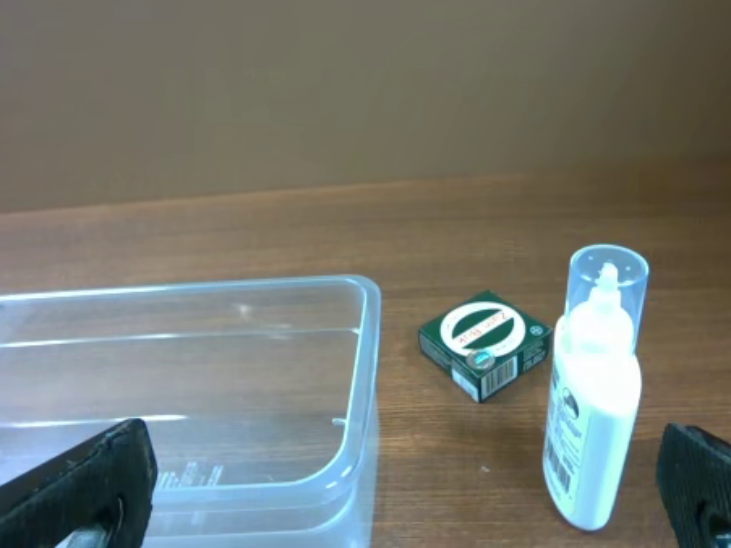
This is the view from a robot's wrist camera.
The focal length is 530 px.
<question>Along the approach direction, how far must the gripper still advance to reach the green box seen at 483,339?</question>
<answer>0.216 metres</answer>
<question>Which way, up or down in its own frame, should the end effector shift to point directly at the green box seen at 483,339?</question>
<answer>down</answer>
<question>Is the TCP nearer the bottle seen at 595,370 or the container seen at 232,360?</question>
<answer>the bottle</answer>
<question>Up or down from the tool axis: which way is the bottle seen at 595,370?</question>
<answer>down</answer>
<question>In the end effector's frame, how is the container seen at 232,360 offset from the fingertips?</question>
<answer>left: 0.138 metres; down: 0.157 metres; forward: 0.243 metres</answer>
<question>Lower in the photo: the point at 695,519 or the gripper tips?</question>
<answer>the point at 695,519</answer>
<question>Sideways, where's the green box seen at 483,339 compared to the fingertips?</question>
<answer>right: 0.040 metres</answer>
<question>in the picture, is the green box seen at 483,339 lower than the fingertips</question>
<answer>no</answer>
